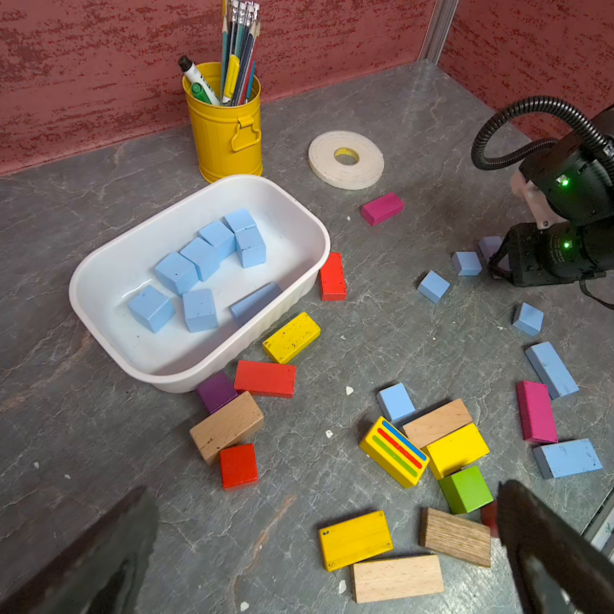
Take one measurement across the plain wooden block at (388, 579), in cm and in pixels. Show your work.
True size: about 7.6 cm
Opposite edges: (353, 584), (441, 572)
Size in pixels = sqrt((441 - 353)^2 + (584 - 572)^2) = 89 px
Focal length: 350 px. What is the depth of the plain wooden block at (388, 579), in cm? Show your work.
Distance from the camera = focal length * true size / size in pixels = 350 * 7.6 / 89 = 29.9 cm
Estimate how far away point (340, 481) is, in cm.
32.7
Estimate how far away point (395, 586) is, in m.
0.28
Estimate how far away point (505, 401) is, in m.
0.39
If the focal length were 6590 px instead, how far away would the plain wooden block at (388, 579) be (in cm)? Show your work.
Distance from the camera = focal length * true size / size in pixels = 6590 * 7.6 / 89 = 562.7 cm
